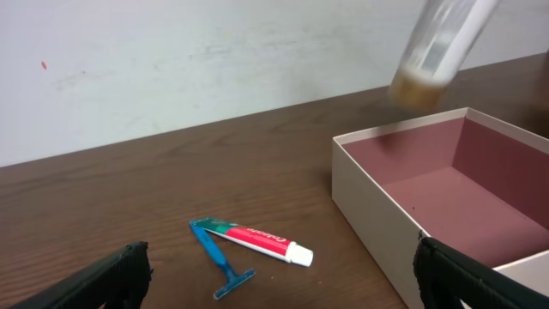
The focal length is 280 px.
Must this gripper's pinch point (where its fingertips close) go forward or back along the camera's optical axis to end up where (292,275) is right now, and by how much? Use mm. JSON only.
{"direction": "forward", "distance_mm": 181}

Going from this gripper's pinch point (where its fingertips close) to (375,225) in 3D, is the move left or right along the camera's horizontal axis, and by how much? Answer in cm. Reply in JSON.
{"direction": "right", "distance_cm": 9.1}

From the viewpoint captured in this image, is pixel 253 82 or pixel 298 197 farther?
pixel 253 82

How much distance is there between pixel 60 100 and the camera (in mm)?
500

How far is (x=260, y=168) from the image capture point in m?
0.44

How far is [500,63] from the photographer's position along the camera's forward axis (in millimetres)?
776

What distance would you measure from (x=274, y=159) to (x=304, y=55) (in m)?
0.27

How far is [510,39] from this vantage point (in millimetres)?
746

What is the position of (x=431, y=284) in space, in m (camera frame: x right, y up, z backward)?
(0.048, -0.040, -0.085)

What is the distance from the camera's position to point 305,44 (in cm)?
58.5

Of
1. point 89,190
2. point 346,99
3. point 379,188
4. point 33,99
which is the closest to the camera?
point 379,188

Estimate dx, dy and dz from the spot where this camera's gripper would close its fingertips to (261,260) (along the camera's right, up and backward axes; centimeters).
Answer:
(-1.6, -7.8, -19.9)

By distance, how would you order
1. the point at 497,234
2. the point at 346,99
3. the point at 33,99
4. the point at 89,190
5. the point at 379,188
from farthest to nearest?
1. the point at 346,99
2. the point at 33,99
3. the point at 89,190
4. the point at 497,234
5. the point at 379,188

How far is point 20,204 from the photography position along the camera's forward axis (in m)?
0.42

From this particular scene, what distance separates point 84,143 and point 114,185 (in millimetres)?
184

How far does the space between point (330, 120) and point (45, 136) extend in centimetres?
55.1

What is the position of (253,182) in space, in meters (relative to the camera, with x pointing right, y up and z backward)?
(-0.035, -0.040, -0.413)

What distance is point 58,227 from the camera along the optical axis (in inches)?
14.45

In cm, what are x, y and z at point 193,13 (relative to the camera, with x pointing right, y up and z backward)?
(-15.0, 25.4, -49.6)

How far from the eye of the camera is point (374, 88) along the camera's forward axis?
0.69 metres

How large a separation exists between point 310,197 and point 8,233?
405 mm

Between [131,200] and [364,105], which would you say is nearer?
[131,200]

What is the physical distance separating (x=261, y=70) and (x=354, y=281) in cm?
45.1

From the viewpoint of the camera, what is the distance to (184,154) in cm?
50.5

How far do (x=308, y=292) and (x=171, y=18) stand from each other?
0.49 meters

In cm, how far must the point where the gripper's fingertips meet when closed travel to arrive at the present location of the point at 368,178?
17.7

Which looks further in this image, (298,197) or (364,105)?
(364,105)
